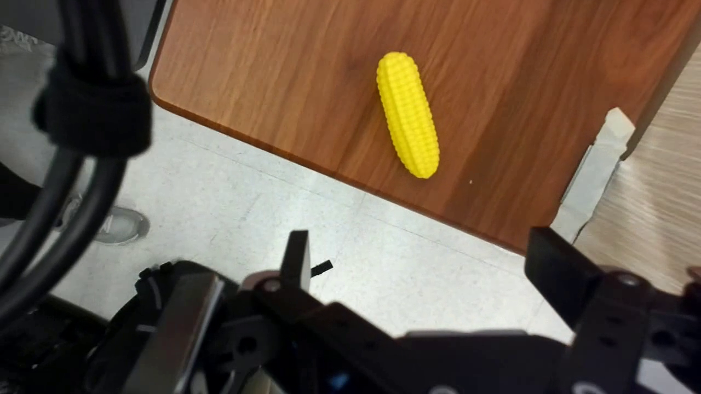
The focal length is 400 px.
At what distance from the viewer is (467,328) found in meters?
1.091

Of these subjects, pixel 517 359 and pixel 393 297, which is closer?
pixel 517 359

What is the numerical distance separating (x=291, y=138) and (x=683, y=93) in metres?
0.270

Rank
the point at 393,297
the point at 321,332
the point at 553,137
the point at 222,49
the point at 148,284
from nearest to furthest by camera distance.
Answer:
1. the point at 321,332
2. the point at 222,49
3. the point at 553,137
4. the point at 148,284
5. the point at 393,297

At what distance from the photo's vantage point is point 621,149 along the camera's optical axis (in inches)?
11.57

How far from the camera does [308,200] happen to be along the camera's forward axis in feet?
3.258

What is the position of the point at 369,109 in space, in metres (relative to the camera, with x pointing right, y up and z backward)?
(0.013, 0.066, -0.297)

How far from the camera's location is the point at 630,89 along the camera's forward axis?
304mm

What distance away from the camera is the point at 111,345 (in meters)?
0.806

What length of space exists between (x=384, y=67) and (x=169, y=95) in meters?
0.151

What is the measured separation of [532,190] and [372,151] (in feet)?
0.432

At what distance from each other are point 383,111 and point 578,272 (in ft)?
0.650

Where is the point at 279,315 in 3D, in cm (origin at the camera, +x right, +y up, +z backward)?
(-1.8, -2.9, -10.0)

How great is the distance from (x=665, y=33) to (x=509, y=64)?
0.117m

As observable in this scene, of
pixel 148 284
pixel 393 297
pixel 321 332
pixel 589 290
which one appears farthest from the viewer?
pixel 393 297

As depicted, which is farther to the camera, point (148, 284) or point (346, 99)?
point (148, 284)

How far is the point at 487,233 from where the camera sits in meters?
0.325

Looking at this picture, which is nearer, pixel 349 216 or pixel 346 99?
pixel 346 99

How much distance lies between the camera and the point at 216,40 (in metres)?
0.278

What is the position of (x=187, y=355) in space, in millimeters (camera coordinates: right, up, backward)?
(-35, -33, -86)

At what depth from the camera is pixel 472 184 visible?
0.316 meters

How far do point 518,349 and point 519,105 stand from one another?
25.2 centimetres

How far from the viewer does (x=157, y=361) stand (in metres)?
0.085
